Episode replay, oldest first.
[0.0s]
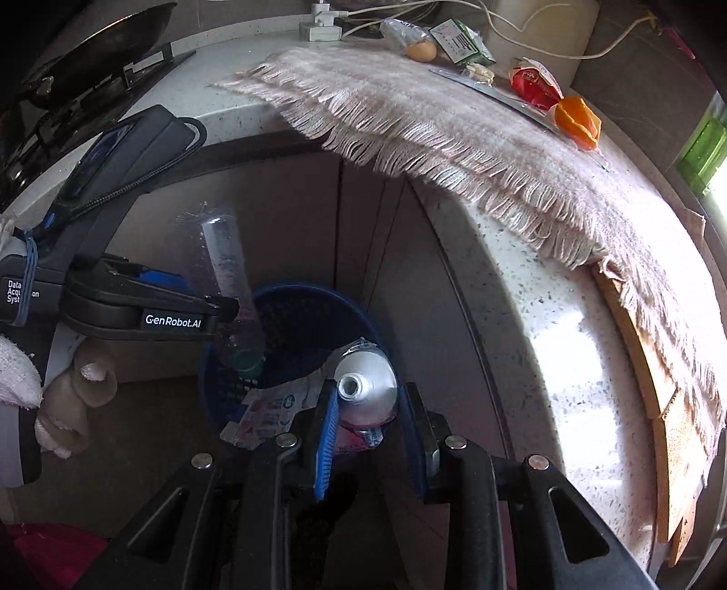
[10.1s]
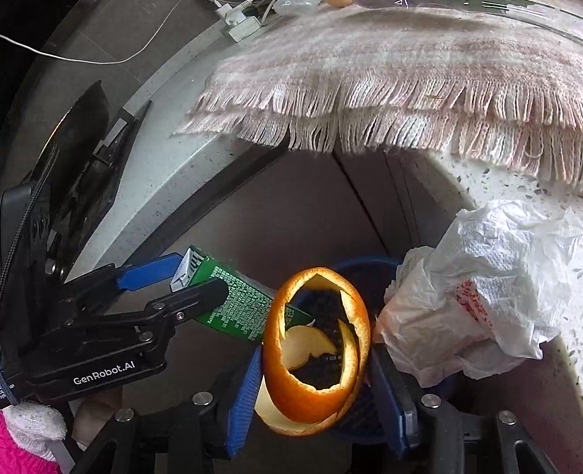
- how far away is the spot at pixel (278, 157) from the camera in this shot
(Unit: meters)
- 0.265 meters
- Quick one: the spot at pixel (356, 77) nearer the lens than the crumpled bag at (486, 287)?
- No
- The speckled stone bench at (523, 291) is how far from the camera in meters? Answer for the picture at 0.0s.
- 0.108 meters
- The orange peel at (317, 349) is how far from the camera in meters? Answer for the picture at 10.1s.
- 0.116 meters
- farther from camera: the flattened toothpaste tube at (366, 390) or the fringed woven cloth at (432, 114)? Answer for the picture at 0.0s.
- The fringed woven cloth
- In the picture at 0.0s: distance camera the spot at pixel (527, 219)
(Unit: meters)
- 0.123 meters
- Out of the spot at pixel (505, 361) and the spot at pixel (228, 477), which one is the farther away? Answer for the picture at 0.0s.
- The spot at pixel (505, 361)
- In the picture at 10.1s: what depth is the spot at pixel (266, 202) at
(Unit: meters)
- 0.306 meters
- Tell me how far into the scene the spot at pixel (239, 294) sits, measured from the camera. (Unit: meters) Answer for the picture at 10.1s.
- 0.174 meters
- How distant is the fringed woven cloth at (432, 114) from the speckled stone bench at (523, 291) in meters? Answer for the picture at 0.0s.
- 0.140 meters
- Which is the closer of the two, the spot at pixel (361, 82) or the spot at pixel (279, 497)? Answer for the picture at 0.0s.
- The spot at pixel (279, 497)
